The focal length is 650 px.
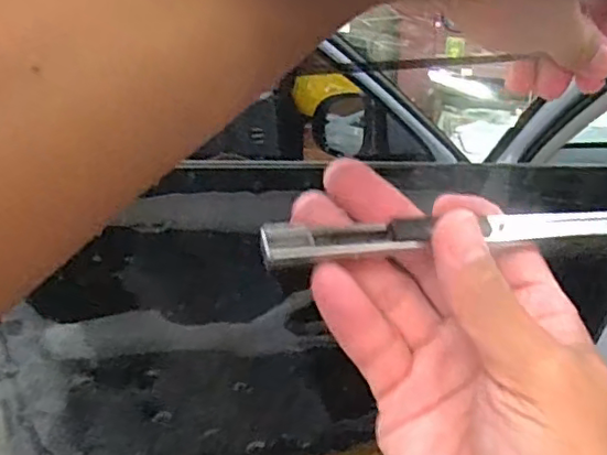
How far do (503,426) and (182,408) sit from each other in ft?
0.838

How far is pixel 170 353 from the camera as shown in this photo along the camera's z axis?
14.94 inches

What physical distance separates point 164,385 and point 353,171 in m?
0.220

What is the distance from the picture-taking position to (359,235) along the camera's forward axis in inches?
7.86

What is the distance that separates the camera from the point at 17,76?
4.26 inches

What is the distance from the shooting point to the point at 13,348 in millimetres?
327

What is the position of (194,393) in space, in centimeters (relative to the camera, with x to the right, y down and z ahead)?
(-5.8, 9.5, 38.9)

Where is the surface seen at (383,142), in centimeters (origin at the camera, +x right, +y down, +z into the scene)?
(3.4, -3.5, 26.7)

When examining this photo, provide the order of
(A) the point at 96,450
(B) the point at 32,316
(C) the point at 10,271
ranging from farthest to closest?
(A) the point at 96,450
(B) the point at 32,316
(C) the point at 10,271

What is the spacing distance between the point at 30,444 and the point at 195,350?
88 mm

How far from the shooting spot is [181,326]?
1.252ft

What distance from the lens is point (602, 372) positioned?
0.179 m

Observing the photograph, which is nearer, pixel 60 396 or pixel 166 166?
pixel 166 166

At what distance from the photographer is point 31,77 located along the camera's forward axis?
11.0 cm

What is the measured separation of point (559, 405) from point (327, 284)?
0.074 metres

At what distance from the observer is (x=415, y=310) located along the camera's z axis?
0.210 metres

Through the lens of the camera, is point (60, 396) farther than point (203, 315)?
No

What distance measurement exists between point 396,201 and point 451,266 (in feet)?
0.106

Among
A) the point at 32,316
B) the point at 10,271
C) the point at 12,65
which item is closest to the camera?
the point at 12,65

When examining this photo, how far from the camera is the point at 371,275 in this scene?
206mm

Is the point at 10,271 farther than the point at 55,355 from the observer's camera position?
No

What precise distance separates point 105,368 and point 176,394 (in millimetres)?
44

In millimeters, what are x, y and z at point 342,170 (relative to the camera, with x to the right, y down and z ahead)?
(13, -18, 208)
